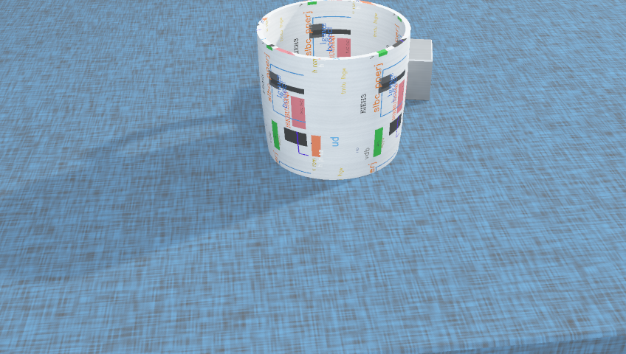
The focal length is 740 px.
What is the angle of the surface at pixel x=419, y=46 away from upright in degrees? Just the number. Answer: 90
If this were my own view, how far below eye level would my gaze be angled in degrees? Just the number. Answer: 34
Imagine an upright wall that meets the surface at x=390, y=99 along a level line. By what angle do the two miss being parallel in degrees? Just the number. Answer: 1
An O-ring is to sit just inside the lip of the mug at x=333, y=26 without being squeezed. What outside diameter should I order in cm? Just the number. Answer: 9
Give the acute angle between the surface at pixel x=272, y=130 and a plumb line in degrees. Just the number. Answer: 4
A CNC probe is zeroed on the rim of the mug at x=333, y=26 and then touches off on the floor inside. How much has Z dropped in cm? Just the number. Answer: 8
